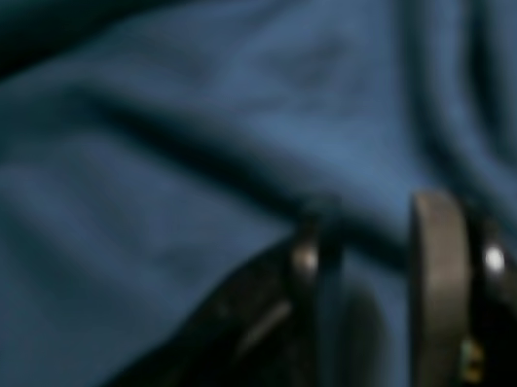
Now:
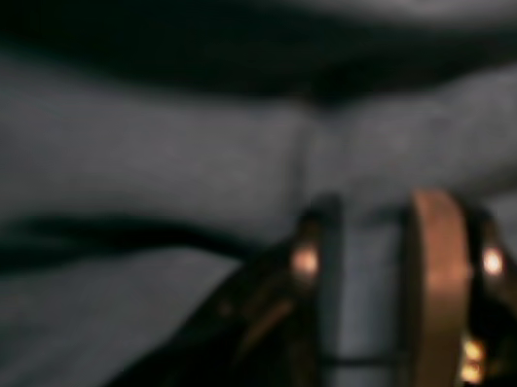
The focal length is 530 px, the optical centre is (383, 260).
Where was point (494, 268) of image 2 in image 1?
on the gripper
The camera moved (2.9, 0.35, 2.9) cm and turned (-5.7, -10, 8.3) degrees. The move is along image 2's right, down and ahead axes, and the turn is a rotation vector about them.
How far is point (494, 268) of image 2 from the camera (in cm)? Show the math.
Same point in image 1: it moves with the camera, so can't triangulate
Depth ≈ 9.2 cm
